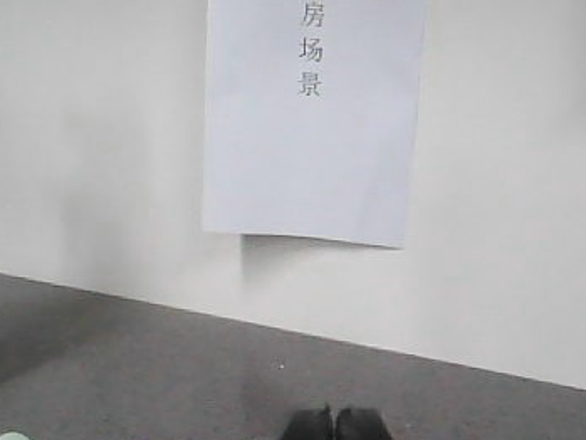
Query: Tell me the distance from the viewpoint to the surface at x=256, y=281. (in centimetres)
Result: Its depth is about 92.2 centimetres.
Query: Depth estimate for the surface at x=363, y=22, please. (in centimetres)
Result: Around 78.7 centimetres.
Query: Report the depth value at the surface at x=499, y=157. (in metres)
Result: Around 0.779 metres.
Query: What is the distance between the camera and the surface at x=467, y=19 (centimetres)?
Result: The depth is 76.1 centimetres.
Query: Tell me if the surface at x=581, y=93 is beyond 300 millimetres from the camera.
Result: Yes.
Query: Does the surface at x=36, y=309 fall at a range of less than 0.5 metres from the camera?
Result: No.
